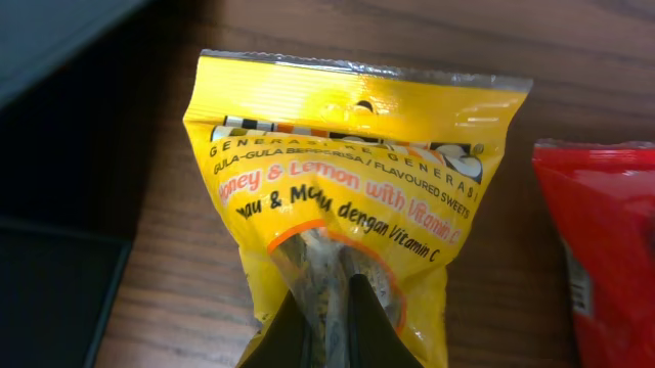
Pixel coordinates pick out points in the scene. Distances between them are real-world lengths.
- measured distance the spot at pixel (154, 229) to the spot at pixel (130, 42): 10 cm
- the spot at pixel (383, 167) range from camera: 10 cm
- the spot at pixel (264, 220) distance to camera: 9 cm
